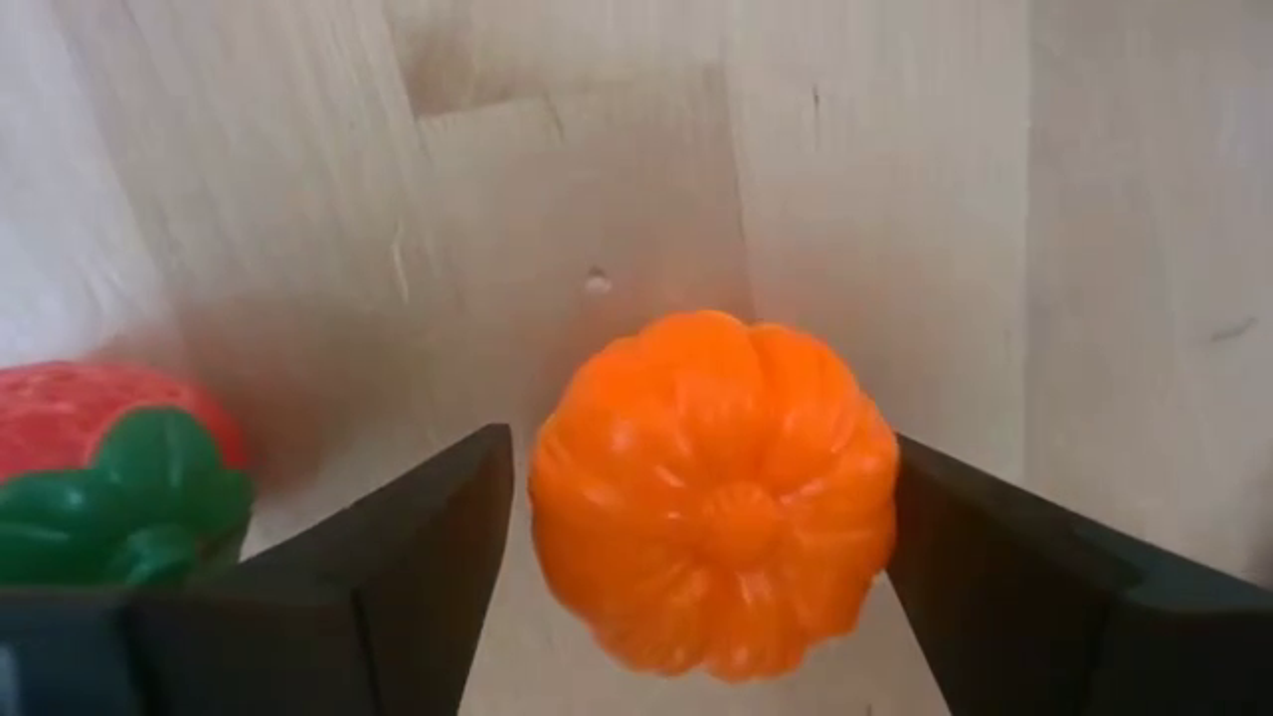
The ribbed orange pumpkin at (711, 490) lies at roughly 3 in from the camera.
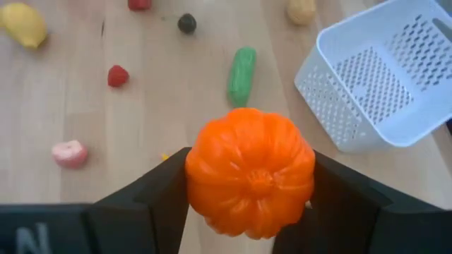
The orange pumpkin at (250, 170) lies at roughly 3 in from the camera.
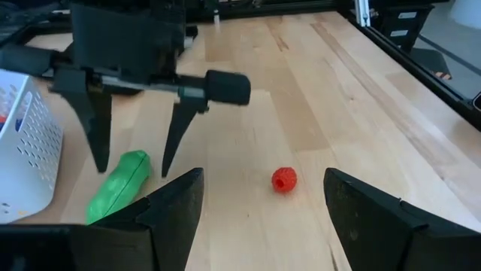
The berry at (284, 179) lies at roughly 9 in from the camera.
